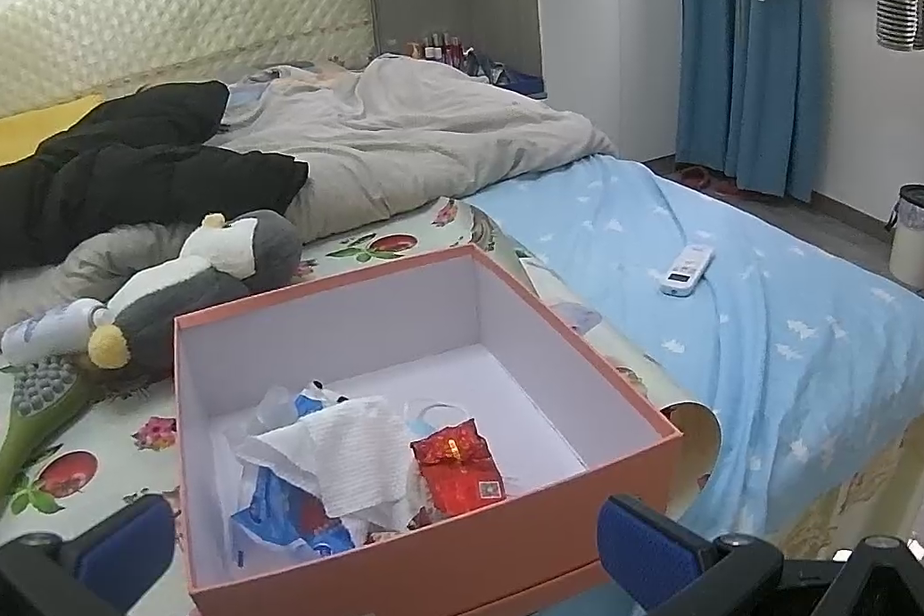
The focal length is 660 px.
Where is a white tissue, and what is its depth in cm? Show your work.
Position in the image: (349, 453)
Opposite edges: (311, 414), (353, 525)
Apparent size = sqrt((353 - 311)^2 + (525 - 414)^2) = 119 px
True size ≈ 8.9 cm
Depth = focal length * true size / apparent size = 660 * 8.9 / 119 = 49.4 cm
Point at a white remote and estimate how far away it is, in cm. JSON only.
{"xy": [690, 264], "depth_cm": 78.6}
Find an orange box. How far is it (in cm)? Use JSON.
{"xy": [448, 328], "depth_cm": 69.3}
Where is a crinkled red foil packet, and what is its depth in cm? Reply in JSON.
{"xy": [457, 469], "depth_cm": 47.1}
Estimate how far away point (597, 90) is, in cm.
221.6
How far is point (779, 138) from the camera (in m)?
2.091
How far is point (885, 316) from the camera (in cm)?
65.6
